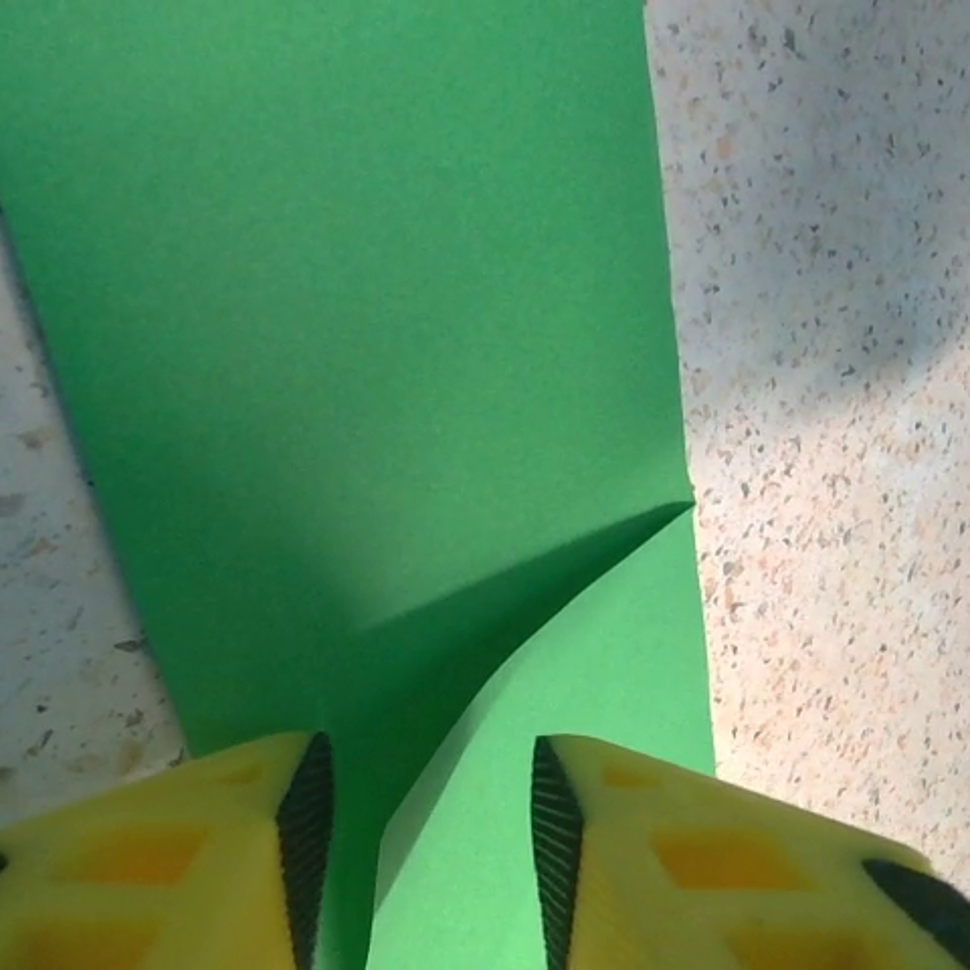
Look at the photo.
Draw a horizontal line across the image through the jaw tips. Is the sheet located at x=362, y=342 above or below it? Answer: Above
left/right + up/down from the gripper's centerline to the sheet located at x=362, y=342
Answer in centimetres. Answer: Left by 0.9cm; up by 4.3cm
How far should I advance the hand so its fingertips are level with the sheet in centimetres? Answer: 3.2cm
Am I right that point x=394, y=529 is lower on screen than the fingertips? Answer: No
